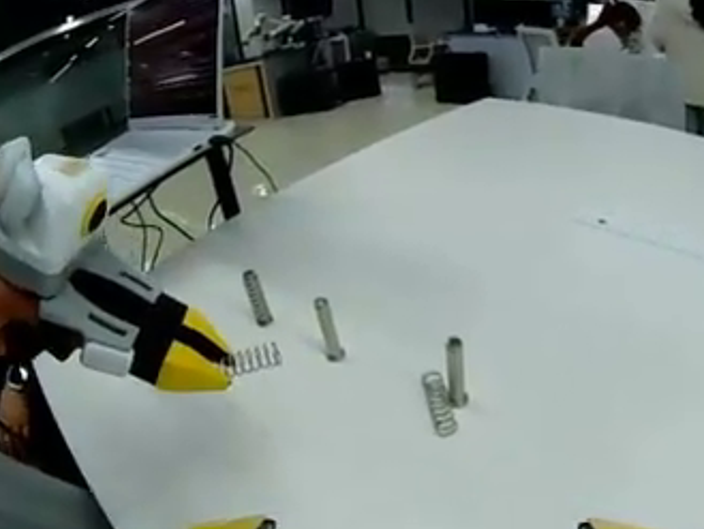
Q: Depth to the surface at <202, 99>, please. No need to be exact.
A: About 571 millimetres
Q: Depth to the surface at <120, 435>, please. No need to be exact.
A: About 347 millimetres
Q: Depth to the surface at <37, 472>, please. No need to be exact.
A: About 272 millimetres
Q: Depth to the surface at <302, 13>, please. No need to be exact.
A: About 5007 millimetres
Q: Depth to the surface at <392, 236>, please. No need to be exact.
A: About 549 millimetres
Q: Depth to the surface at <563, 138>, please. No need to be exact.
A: About 806 millimetres
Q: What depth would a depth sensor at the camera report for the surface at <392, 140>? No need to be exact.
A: About 913 millimetres
